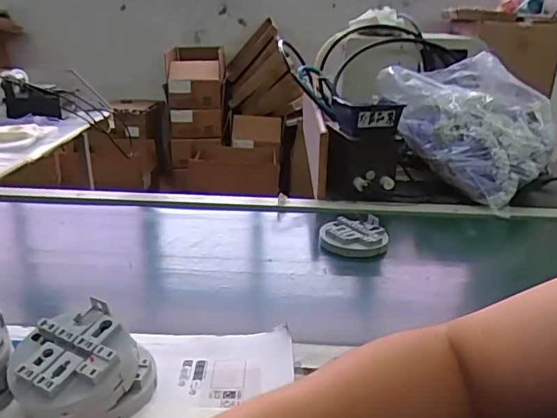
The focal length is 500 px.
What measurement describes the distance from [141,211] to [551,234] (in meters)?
0.756

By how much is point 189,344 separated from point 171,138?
226.1 cm

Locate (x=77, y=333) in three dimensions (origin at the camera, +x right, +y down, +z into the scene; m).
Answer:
(-0.179, 0.111, 0.439)

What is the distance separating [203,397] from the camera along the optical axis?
462 mm

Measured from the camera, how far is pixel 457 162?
3.194 ft

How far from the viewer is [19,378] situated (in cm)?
40.4

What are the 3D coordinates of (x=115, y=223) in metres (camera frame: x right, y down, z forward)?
(-0.279, 0.025, 0.848)

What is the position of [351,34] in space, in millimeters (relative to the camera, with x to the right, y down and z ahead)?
(192, -458, 1341)

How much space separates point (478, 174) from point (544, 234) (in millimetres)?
170

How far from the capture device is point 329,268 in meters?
0.734

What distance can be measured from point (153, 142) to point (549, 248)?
2.162 m

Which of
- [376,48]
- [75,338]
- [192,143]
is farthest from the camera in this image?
[192,143]

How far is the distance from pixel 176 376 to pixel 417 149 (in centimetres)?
73.3

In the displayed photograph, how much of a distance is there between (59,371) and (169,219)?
458 millimetres

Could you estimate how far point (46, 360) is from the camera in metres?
0.415

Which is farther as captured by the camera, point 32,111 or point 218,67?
point 218,67

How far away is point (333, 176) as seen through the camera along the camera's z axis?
93.9 cm

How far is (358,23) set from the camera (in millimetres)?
1374

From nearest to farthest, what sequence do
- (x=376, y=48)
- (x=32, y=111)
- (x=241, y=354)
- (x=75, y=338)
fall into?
(x=75, y=338)
(x=241, y=354)
(x=376, y=48)
(x=32, y=111)

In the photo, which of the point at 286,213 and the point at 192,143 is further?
the point at 192,143

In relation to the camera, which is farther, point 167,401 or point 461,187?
point 461,187

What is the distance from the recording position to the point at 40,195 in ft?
3.062

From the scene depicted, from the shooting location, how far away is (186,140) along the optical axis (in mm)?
2701
